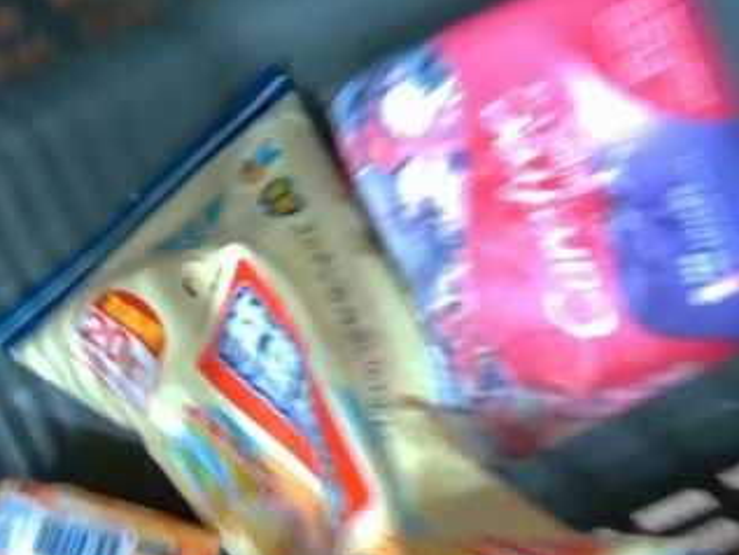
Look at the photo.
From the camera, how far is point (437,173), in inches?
About 9.0in.
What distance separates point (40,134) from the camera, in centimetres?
About 27.8cm.
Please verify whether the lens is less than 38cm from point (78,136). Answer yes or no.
Yes.
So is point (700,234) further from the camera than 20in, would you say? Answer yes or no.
No.
